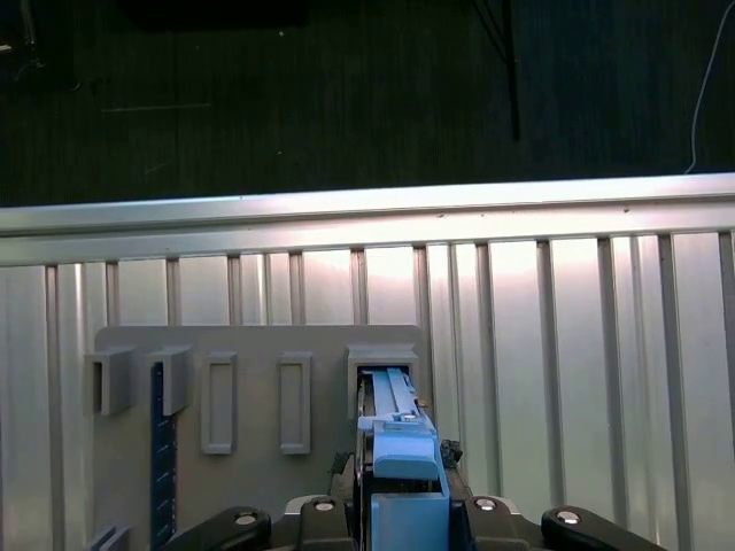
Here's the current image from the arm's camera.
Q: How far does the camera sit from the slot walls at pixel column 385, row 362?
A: about 248 mm
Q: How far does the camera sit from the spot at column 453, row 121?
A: about 1109 mm
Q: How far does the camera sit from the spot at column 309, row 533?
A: about 95 mm
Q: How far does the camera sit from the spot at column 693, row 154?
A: about 1121 mm
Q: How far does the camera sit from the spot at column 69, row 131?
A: about 1099 mm
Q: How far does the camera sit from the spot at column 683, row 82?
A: about 1126 mm
